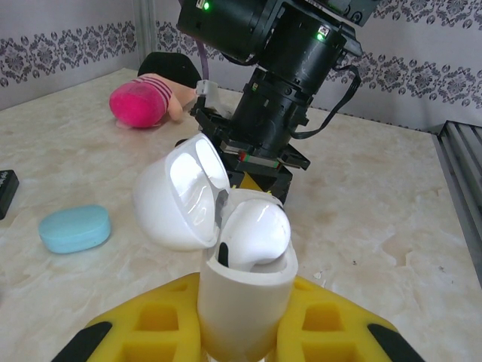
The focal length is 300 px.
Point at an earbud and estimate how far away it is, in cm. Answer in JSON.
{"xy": [254, 235], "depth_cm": 6.3}
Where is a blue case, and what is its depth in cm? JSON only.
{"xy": [71, 230], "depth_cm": 26.2}
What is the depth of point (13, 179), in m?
0.33
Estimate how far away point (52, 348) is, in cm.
20.5
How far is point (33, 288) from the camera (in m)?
0.24
